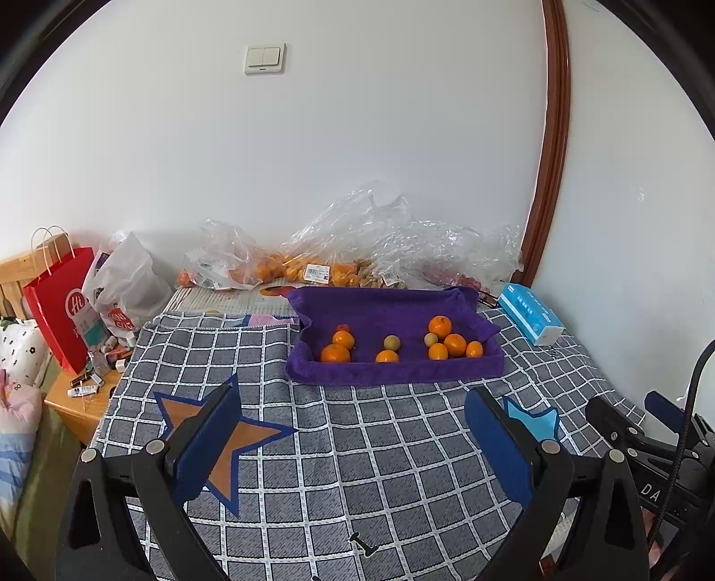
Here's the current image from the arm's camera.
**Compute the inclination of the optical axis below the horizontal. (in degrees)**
29

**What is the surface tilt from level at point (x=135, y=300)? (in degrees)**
89

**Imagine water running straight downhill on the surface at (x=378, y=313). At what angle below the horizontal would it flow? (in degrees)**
5

